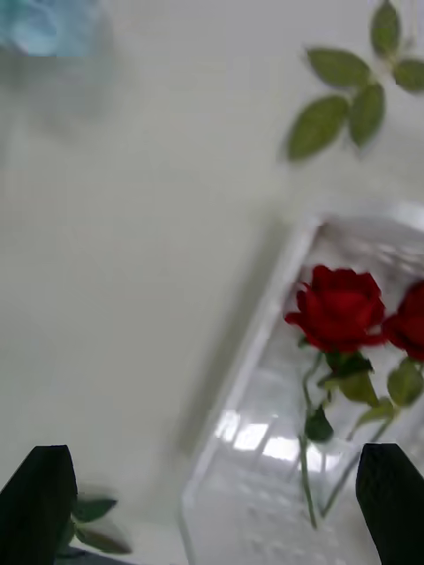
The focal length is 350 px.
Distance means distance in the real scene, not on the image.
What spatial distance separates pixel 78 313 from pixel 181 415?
0.16 metres

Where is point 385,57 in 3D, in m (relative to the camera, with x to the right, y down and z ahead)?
(0.162, -0.206, 0.313)

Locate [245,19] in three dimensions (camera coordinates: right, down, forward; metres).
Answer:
(0.033, -0.234, 0.304)

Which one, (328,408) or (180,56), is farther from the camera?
(328,408)

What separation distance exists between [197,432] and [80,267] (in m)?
0.22

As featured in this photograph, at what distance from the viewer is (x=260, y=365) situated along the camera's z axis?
368 millimetres

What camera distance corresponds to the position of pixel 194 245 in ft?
1.13

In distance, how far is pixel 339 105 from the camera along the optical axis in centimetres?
31.9

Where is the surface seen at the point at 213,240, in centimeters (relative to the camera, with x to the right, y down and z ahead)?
(0.6, -4.3, 34.4)

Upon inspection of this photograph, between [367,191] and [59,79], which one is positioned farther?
[367,191]

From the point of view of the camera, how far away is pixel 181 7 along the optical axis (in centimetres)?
29.9

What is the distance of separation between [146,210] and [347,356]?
22.9 cm

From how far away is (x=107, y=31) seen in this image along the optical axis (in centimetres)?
30.1

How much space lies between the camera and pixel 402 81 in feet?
1.04

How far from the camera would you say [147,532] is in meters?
0.42

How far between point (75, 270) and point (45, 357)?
0.332 feet

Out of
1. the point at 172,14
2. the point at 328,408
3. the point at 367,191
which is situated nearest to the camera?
the point at 172,14

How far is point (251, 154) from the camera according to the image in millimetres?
328

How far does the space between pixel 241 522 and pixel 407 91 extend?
0.46 metres

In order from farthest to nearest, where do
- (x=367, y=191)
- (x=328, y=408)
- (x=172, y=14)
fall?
(x=328, y=408) → (x=367, y=191) → (x=172, y=14)

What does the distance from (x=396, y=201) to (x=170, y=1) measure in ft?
0.91

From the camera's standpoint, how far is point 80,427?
38.4 cm

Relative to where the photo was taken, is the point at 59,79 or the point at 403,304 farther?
the point at 403,304
